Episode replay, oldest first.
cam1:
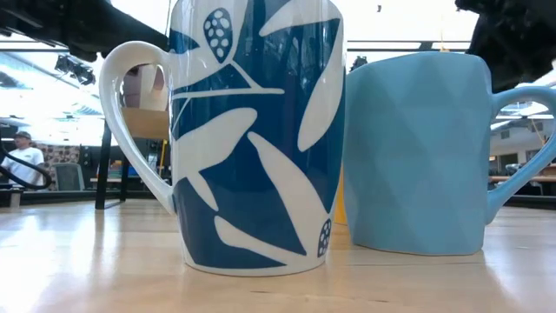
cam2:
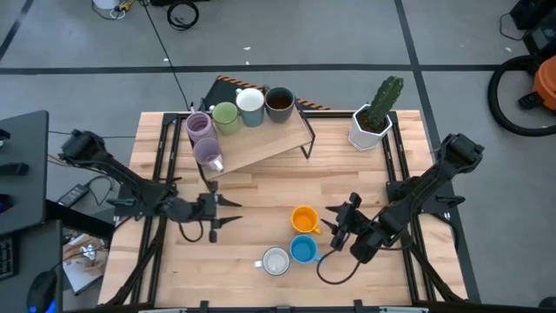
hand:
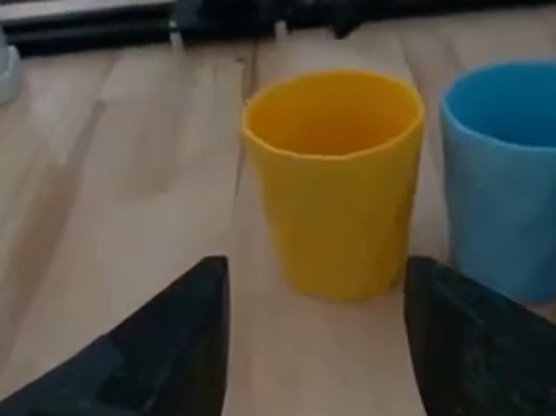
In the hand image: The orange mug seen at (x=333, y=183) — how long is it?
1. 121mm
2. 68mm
1. 121mm

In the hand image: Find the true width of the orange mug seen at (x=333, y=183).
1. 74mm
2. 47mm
1. 74mm

